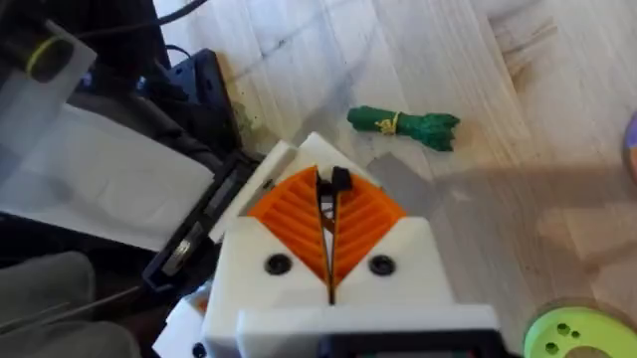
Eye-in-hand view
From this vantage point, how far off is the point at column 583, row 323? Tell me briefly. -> I'd say 11.5 in.
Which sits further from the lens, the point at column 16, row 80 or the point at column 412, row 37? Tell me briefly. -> The point at column 412, row 37 is farther.
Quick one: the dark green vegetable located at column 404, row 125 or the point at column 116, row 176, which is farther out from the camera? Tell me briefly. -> It would be the dark green vegetable located at column 404, row 125.
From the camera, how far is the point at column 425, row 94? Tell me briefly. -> About 14.3 in.
